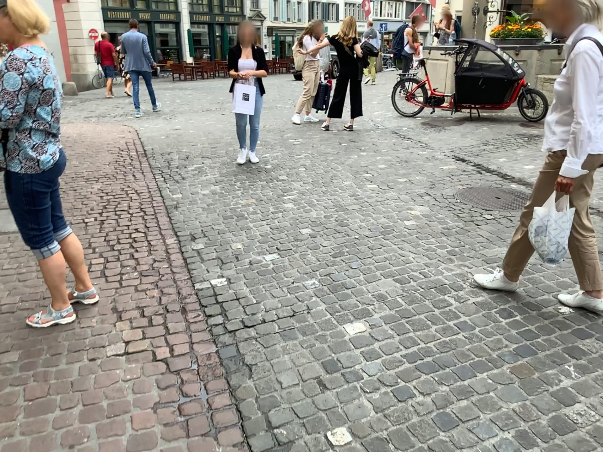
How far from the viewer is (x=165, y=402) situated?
214cm

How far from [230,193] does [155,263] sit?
1.55 metres

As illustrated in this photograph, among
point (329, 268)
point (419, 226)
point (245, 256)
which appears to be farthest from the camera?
point (419, 226)

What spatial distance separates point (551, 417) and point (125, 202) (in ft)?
13.0

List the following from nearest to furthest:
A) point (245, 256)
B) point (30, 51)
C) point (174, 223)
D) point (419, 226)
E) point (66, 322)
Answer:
point (30, 51), point (66, 322), point (245, 256), point (419, 226), point (174, 223)

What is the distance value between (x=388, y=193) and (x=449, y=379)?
2674 mm

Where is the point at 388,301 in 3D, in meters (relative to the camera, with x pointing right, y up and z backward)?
(0.52, -0.42, -2.80)

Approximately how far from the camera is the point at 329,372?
2.28 meters

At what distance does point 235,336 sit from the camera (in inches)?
102

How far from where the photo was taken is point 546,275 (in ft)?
9.63

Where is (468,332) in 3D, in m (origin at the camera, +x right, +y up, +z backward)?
(0.85, -0.52, -2.48)

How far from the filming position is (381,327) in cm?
257

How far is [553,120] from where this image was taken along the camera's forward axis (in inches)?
94.9

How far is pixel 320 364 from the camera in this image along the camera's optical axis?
233 centimetres

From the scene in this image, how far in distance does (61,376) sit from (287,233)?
195 centimetres

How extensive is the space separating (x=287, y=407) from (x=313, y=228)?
195 cm

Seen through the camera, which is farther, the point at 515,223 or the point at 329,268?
the point at 515,223

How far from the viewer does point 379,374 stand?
2.24 meters

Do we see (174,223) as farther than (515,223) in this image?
Yes

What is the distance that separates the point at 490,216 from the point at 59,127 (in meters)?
3.16

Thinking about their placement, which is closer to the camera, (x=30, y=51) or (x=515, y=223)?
(x=30, y=51)

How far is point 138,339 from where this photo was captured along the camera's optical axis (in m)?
2.58

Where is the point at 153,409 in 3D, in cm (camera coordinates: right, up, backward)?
(-60, -77, -209)
